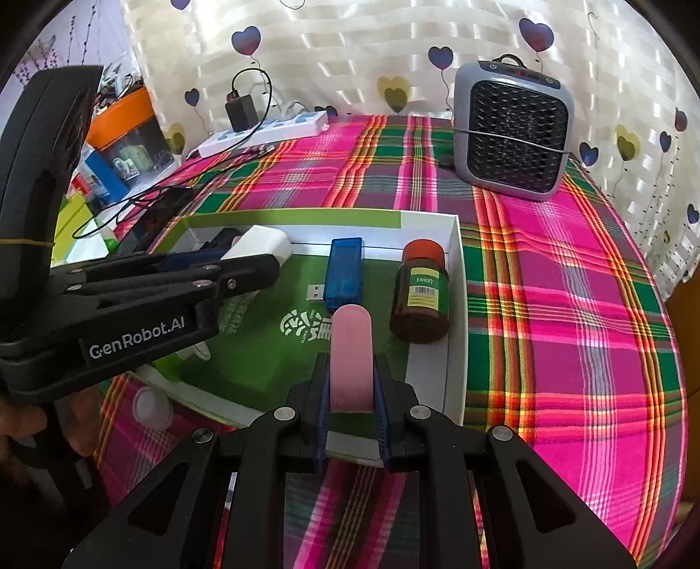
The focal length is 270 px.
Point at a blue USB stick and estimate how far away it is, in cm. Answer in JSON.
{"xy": [344, 273], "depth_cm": 16.4}
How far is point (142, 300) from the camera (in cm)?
6.3
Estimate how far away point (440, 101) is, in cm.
36.2
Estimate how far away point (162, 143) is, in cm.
41.0
